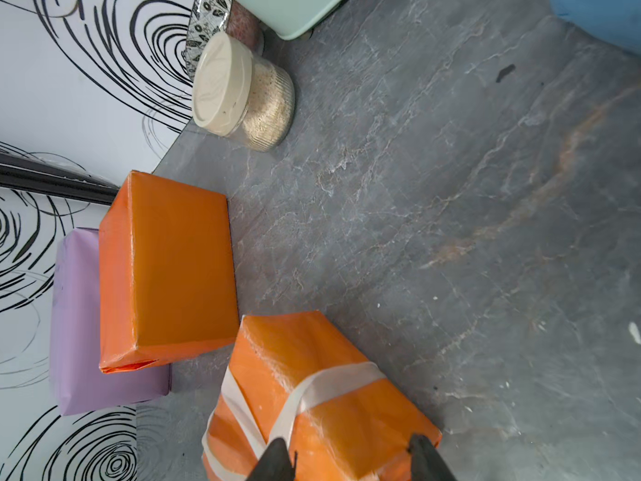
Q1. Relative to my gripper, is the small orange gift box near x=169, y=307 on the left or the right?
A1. Left

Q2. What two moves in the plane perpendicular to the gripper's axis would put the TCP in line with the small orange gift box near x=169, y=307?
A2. Left by 18.5 cm, down by 8.0 cm

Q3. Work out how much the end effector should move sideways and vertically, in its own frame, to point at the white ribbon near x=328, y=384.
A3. Left by 1.3 cm, down by 4.6 cm

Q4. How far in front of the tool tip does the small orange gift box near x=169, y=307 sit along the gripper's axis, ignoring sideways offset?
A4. 20.4 cm

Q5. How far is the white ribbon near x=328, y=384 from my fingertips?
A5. 8.7 cm

